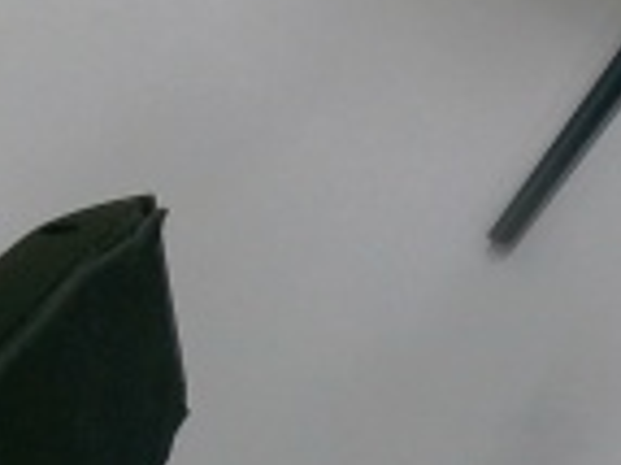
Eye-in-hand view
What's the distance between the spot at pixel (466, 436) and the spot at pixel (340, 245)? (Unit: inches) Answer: approximately 2.0 in
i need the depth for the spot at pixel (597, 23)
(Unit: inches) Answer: approximately 9.0 in
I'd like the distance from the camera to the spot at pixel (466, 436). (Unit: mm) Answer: approximately 181 mm
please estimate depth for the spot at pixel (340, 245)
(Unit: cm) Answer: approximately 20.7 cm
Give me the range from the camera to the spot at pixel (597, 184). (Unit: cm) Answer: approximately 20.6 cm
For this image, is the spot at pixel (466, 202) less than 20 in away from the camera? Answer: yes
